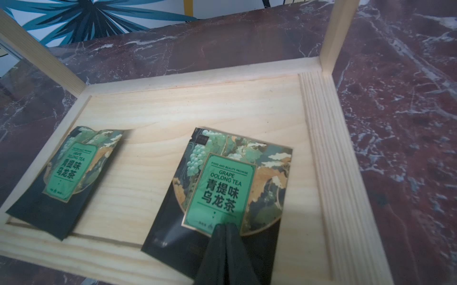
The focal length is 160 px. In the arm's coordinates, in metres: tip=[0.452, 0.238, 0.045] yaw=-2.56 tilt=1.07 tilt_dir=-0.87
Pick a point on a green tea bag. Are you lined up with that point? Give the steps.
Green tea bag: pixel (229, 187)
Going straight down, the gripper lands at: (227, 233)
Offset right in the picture ≈ 0.002 m
Offset up in the picture ≈ 0.025 m
Picture right, in the arm's axes = (cos(yaw), sin(yaw)) = (cos(-2.56), sin(-2.56)) = (-0.836, -0.549)
Picture up, in the arm's axes = (-sin(yaw), cos(yaw)) = (0.549, -0.836)
Move = offset right × picture right + offset up × picture up = 0.002 × (-0.836, -0.549) + 0.025 × (0.549, -0.836) = (0.012, -0.022) m
Goal = tip + move = (0.452, 0.238) + (0.012, -0.022) = (0.464, 0.216) m
Distance to move = √(0.012² + (-0.022)²) = 0.025 m
Lined up (within 0.02 m)? 0.025 ≥ 0.02, so no
